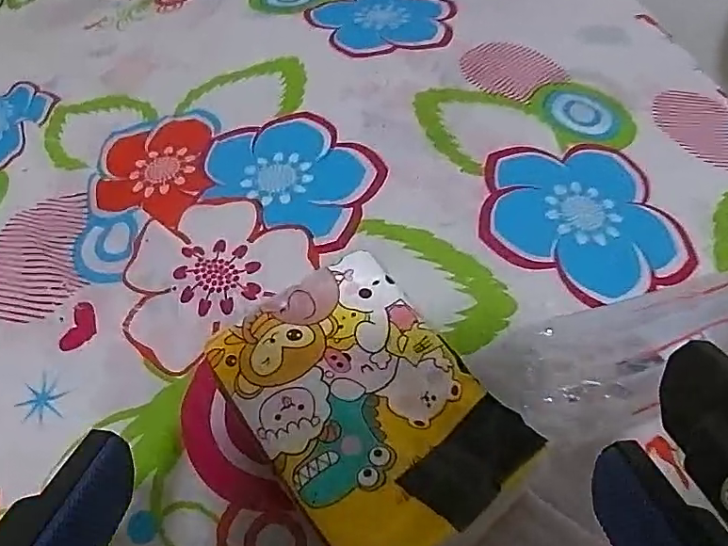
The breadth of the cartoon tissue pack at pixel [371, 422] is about 4.9cm.
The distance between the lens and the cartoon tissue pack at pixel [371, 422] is 12.5cm.
